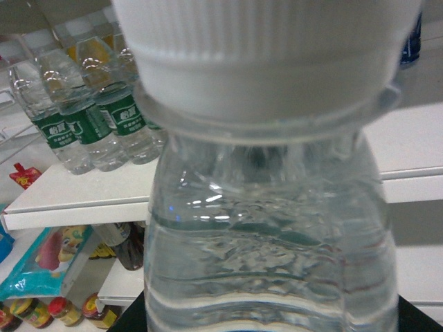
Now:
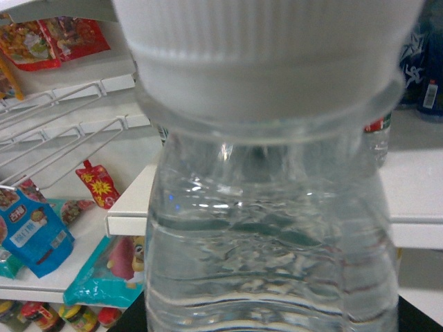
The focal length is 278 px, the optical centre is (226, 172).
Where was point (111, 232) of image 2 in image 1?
[9, 228]
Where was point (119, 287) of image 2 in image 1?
[44, 277]
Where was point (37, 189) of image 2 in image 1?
out of view
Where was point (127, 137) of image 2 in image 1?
hidden
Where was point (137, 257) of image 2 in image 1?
[63, 249]
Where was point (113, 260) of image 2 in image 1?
[42, 254]
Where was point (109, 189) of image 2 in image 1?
hidden
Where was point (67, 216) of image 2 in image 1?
hidden
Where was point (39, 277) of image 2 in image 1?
out of view
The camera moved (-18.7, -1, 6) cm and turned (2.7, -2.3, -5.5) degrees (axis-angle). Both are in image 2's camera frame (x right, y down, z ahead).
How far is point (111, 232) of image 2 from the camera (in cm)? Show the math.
Match in image 1: (9, 228)
Lens distortion: small
Without the rotation = (9, 228) rotated by (-2.7, 2.3, 5.5) degrees = (20, 220)
Parallax in x = 20 - 111 = -91 px
Pixels from centre = 20 - 226 = -206 px
Depth = (focal length * move right - pixels from centre * move ahead) / parallax = (278 * (-18.7) - (-206) * 6) / (-91) = (-5198.6 - (-1236)) / (-91) = -3962.6 / (-91) = 43.5 cm
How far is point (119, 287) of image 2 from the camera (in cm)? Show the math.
Match in image 1: (44, 277)
Lens distortion: small
Without the rotation = (44, 277) rotated by (-2.7, 2.3, 5.5) degrees = (47, 272)
Parallax in x = 47 - 119 = -72 px
Pixels from centre = 47 - 226 = -179 px
Depth = (focal length * move right - pixels from centre * move ahead) / parallax = (278 * (-18.7) - (-179) * 6) / (-72) = (-5198.6 - (-1074)) / (-72) = -4124.6 / (-72) = 57.3 cm
